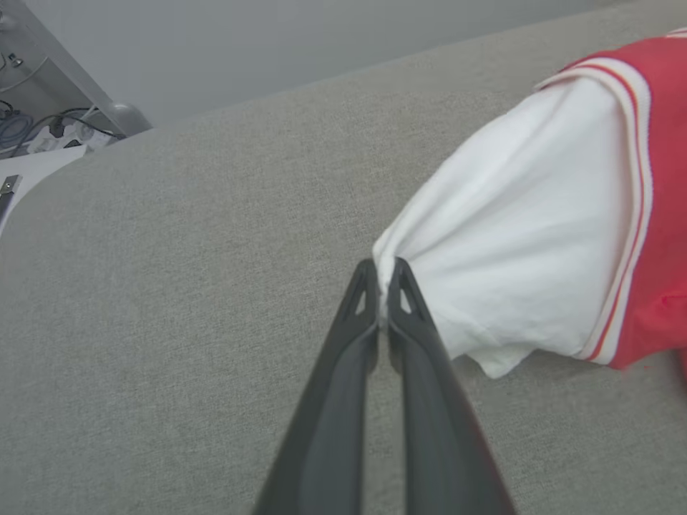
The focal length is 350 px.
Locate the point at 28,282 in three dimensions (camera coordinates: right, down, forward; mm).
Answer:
(-264, 21, 303)

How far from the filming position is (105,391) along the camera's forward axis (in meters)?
0.244

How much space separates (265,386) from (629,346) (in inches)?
7.90

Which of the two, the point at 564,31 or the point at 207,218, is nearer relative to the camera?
the point at 207,218

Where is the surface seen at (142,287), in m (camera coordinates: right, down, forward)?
(-0.149, 0.022, 0.270)

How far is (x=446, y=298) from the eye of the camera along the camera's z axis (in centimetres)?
12.5

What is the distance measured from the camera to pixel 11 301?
0.988 feet

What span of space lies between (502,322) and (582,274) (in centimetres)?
4.0

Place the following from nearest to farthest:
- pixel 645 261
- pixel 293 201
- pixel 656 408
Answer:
pixel 645 261 < pixel 656 408 < pixel 293 201

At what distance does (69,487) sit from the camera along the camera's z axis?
0.739 feet

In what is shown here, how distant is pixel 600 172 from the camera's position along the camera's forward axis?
0.124 meters

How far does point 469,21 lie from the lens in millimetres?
525

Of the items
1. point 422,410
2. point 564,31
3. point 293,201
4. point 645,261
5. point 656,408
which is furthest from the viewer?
point 564,31

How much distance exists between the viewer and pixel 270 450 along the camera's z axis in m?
0.209

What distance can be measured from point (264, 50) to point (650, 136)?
1.764 ft

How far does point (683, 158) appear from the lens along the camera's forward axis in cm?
12.6

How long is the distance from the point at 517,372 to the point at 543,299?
0.087 meters

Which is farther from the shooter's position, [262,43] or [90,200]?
[262,43]

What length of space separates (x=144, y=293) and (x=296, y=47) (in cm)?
44.0

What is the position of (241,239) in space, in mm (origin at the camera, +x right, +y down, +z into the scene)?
(-76, -14, 268)

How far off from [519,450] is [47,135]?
1201mm

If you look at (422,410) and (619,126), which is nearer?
(422,410)

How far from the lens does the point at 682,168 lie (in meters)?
0.128
